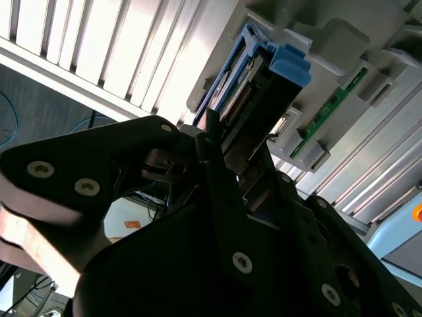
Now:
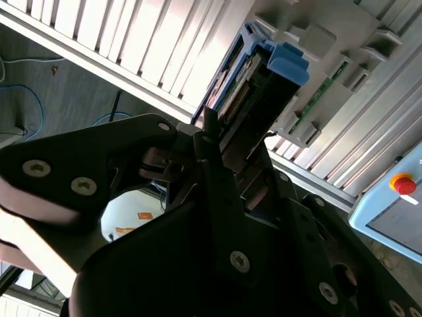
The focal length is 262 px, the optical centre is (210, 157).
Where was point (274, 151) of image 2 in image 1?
hidden
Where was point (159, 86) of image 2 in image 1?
[127, 99]
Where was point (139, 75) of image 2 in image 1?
[101, 86]
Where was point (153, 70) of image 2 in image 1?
[119, 79]
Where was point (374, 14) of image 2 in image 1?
[401, 5]
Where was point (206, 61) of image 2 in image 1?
[184, 67]
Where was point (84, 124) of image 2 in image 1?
[63, 129]
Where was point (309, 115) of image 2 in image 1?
[315, 134]
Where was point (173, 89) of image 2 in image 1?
[144, 102]
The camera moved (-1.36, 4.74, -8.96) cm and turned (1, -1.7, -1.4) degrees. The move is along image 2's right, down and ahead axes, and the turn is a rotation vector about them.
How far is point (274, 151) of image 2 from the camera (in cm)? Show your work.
In image 1: hidden, so can't triangulate
Depth ≈ 48.9 cm
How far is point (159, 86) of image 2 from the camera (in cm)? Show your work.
In image 1: (127, 99)
Lens distortion: small
Without the rotation = (127, 99) rotated by (-1, 1.7, 1.4) degrees = (137, 102)
Parallax in x = 137 − 159 = -22 px
Pixels from centre = 137 − 210 = -73 px
Depth = (focal length × move right − pixels from centre × move ahead) ÷ parallax = (262 × (-1.36) − (-73) × (-8.96)) ÷ (-22) = (-356.32 − 654.08) ÷ (-22) = -1010.4 ÷ (-22) = 45.9 cm
